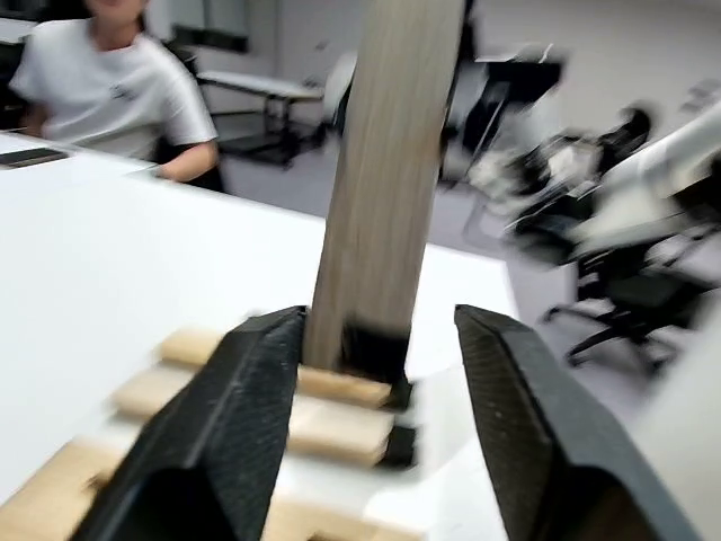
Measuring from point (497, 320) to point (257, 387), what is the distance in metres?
0.058

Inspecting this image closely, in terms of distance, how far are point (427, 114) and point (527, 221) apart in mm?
323

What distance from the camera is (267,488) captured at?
70 mm

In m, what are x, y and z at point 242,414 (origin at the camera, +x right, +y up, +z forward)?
(-0.022, -0.021, 0.059)

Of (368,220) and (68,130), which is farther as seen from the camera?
(68,130)

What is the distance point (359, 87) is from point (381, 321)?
0.230 ft

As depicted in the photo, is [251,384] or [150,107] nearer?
[251,384]

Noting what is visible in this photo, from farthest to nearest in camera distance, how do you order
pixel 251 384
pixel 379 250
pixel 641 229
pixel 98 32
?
pixel 98 32 → pixel 641 229 → pixel 379 250 → pixel 251 384

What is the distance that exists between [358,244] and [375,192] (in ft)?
0.052

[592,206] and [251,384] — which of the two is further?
[592,206]

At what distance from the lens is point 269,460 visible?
7.1cm

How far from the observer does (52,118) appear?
0.919 metres

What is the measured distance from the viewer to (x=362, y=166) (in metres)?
0.100

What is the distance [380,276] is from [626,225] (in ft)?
1.147

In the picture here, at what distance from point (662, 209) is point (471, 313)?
32.7 centimetres

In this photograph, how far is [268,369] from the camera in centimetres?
7.2

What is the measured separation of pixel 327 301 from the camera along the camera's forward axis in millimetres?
98

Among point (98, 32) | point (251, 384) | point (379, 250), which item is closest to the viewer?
point (251, 384)

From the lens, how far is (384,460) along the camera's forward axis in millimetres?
262

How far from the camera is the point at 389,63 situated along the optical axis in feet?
0.338

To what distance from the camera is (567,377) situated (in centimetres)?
6.2

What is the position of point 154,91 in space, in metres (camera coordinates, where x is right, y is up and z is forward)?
(-0.594, 0.551, 0.941)

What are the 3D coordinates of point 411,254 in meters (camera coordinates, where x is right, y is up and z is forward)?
(0.012, 0.011, 0.100)
